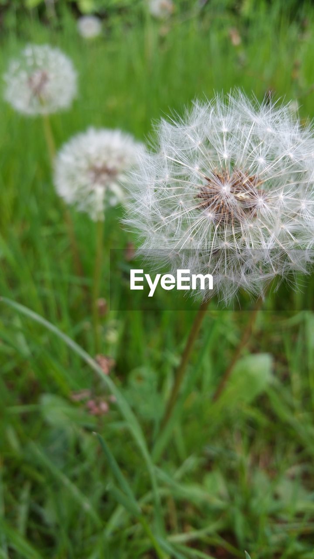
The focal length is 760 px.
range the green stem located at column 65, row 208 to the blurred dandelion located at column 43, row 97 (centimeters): 6.8
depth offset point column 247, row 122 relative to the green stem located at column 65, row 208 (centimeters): -12.5
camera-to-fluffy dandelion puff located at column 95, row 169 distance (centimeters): 37.6
